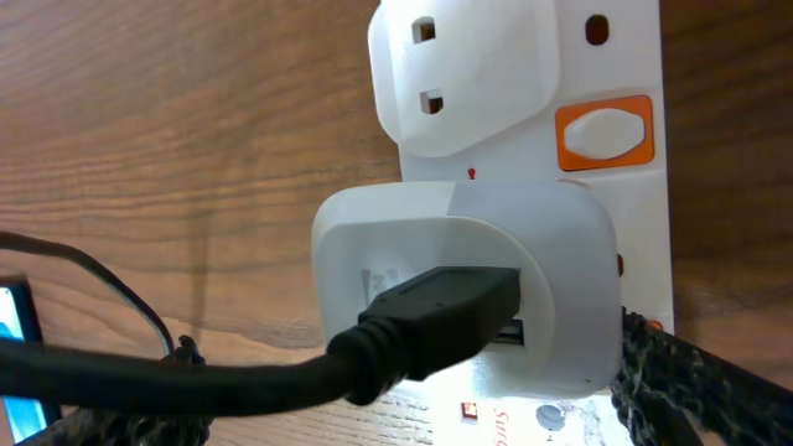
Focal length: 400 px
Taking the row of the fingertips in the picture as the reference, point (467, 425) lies below it.
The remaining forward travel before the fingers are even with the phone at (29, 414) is 140 mm.
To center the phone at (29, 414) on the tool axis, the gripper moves 275 mm left and 187 mm down.
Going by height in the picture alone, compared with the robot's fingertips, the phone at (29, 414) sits lower.
